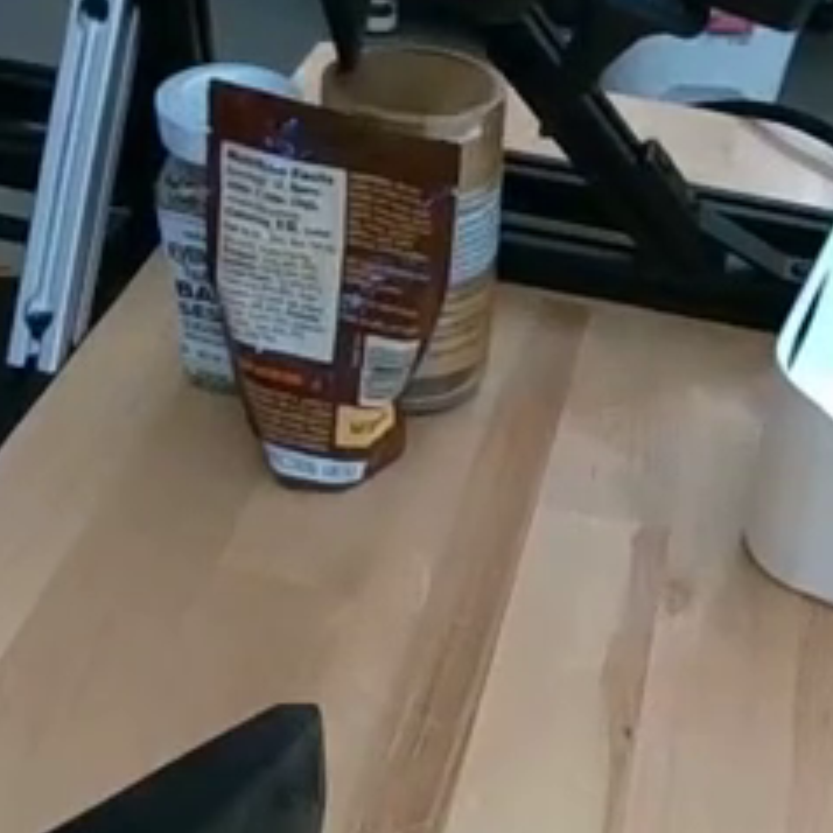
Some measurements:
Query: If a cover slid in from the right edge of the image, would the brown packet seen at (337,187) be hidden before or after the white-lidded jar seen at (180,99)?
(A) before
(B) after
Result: (A) before
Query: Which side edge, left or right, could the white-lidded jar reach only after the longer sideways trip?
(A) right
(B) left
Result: (A) right
